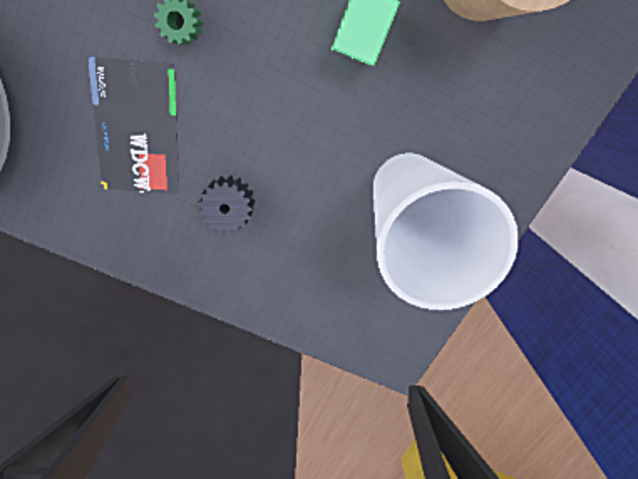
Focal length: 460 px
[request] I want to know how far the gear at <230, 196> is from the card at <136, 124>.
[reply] 7.9 cm.
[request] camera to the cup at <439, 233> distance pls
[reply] 28.9 cm.
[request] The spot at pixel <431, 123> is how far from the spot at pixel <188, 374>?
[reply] 52.9 cm.
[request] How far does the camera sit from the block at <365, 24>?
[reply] 24.9 cm.
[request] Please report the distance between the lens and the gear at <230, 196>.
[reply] 30.3 cm.
